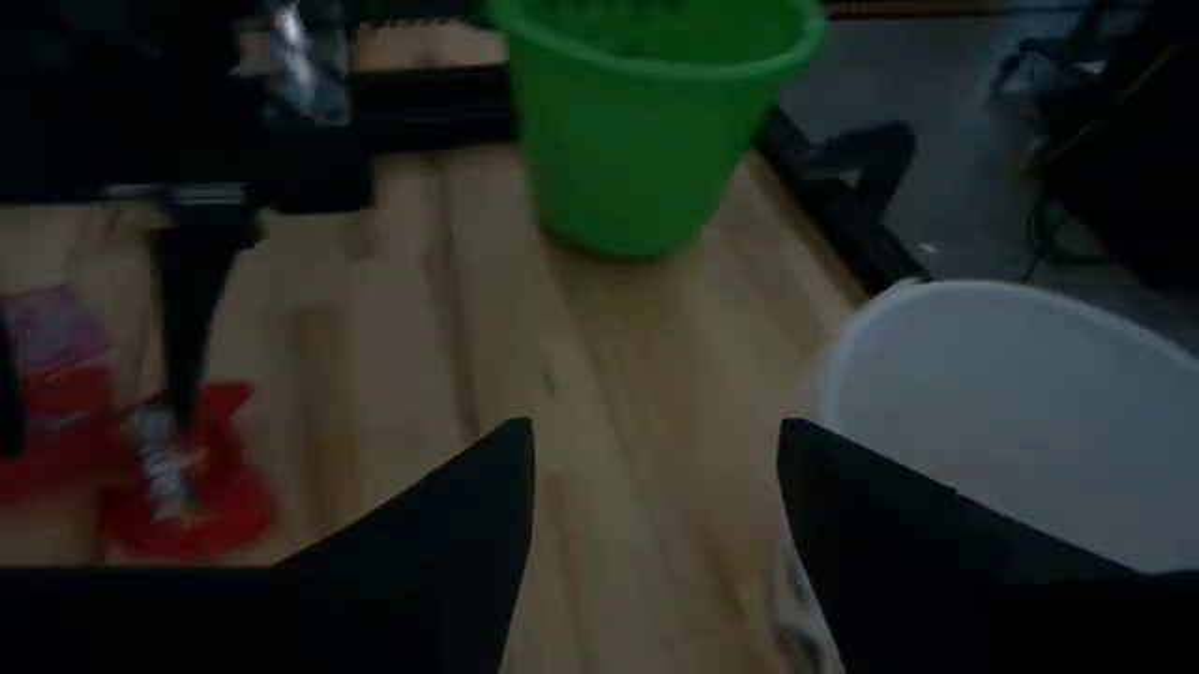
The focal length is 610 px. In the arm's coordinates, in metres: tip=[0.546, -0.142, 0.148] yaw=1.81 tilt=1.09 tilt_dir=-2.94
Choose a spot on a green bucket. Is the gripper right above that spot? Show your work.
Green bucket: pixel (647, 75)
Going straight down, the gripper lands at: (603, 665)
Gap right in the picture ≈ 0.008 m
Gap up in the picture ≈ 0.179 m
Picture right, in the arm's axes = (cos(yaw), sin(yaw)) = (cos(1.81), sin(1.81)) = (-0.237, 0.972)
Picture up, in the arm's axes = (-sin(yaw), cos(yaw)) = (-0.972, -0.237)
Move = gap right * picture right + gap up * picture up = 0.008 * (-0.237, 0.972) + 0.179 * (-0.972, -0.237) = (-0.176, -0.035) m
Target = tip + move = (0.546, -0.142) + (-0.176, -0.035) = (0.370, -0.177) m
Length of the move = sqrt((-0.176)^2 + (-0.035)^2) = 0.179 m
Lined up (within 0.02 m)? 0.179 >= 0.02, so no
